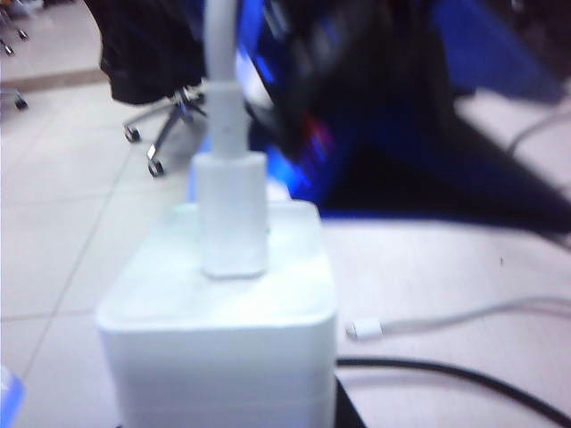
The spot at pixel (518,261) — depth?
That's 35.9 centimeters.
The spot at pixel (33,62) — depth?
That's 305.1 centimeters.
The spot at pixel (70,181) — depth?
That's 192.1 centimeters.
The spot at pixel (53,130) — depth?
That's 233.0 centimeters.
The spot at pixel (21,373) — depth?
That's 122.0 centimeters.
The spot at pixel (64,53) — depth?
That's 312.4 centimeters.
